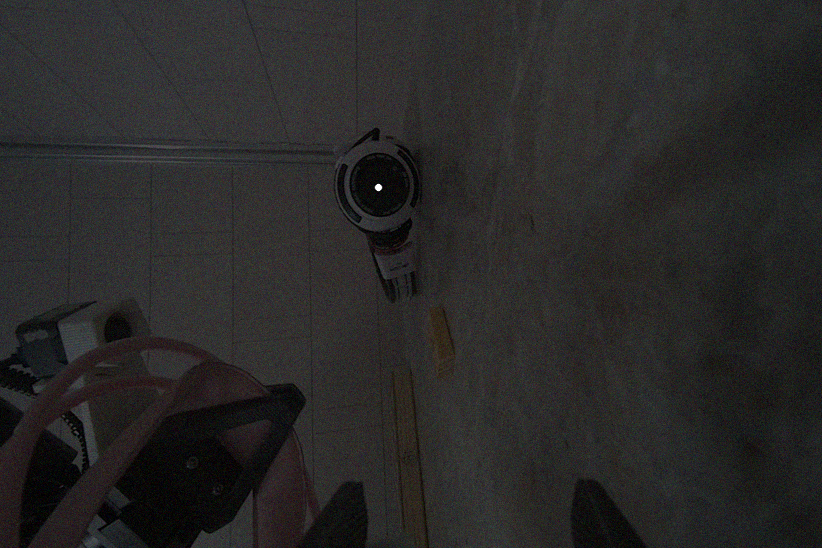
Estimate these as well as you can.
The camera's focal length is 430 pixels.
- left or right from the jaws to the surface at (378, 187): Left.
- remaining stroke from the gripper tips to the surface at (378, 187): 0.405m.
